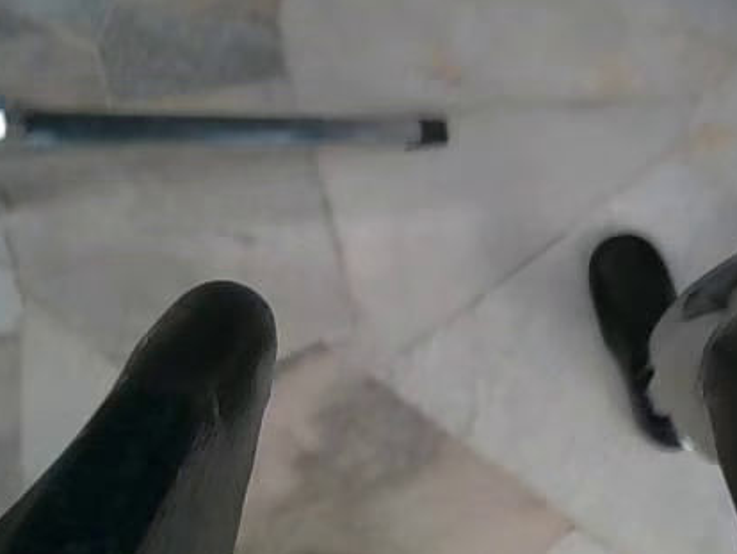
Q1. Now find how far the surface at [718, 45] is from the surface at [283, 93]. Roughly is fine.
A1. approximately 33 centimeters

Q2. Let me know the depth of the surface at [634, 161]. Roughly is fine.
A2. approximately 54 centimeters

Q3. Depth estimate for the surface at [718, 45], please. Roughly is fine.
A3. approximately 52 centimeters

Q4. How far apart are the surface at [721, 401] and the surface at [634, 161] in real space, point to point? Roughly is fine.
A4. approximately 48 centimeters

